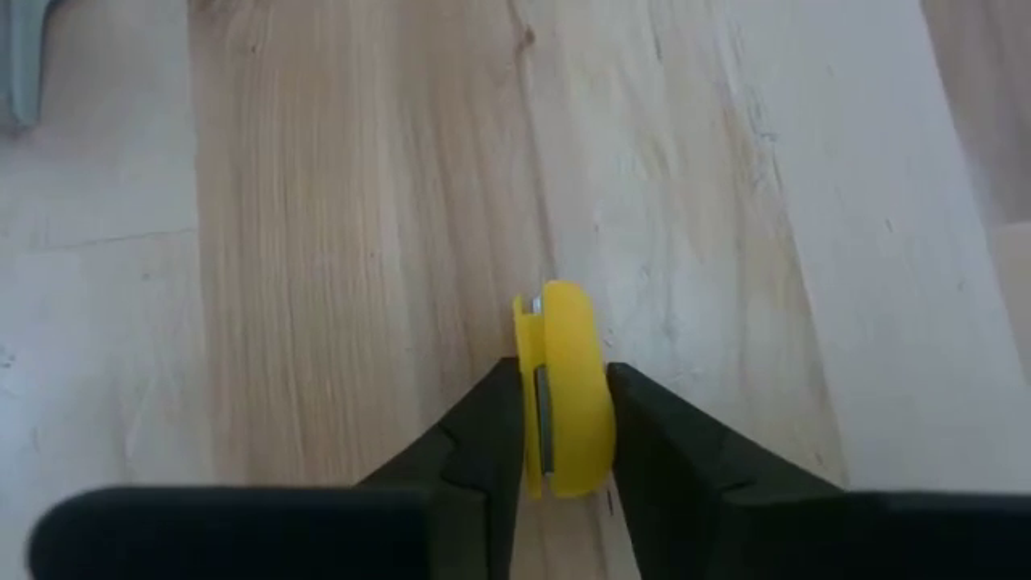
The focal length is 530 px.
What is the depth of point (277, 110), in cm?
12.2
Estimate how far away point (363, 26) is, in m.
0.125
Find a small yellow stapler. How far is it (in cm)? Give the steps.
Position in the image: (564, 387)
Edges: (557, 280), (573, 497)
Apparent span = √((573 - 557)² + (497 - 280)²) = 218 px
Actual span ≈ 4.0 cm
Distance = focal length · actual span / apparent span = 530 · 4.0 / 218 = 9.7 cm
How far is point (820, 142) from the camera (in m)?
0.121
